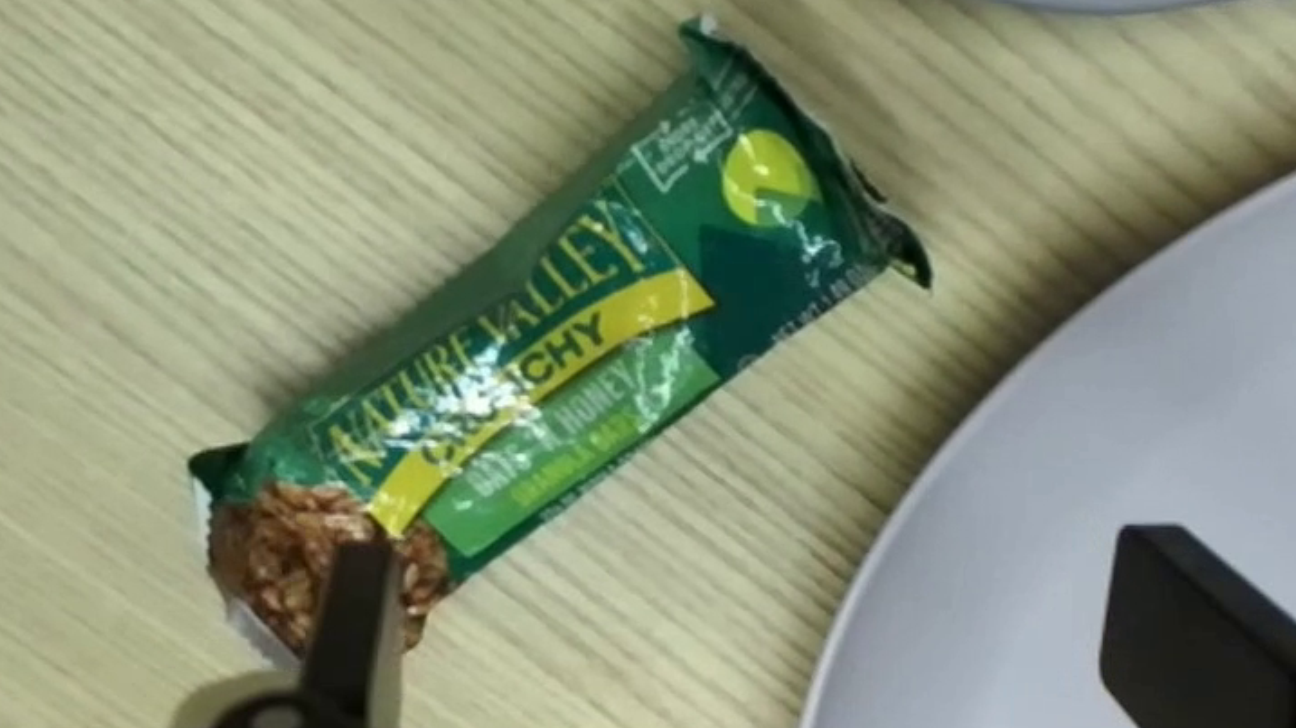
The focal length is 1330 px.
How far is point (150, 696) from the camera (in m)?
0.271
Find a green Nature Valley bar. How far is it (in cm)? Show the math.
Location: (546, 342)
Opposite edges: (244, 641), (827, 133)
Size in pixels = √((827 − 244)² + (641 − 133)²) = 773 px
Actual size ≈ 13.1 cm
Depth = focal length × actual size / size in pixels = 1330 × 13.1 / 773 = 22.5 cm
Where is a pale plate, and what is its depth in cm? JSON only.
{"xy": [962, 526], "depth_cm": 22.6}
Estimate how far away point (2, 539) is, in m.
0.263
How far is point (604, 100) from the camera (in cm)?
21.7
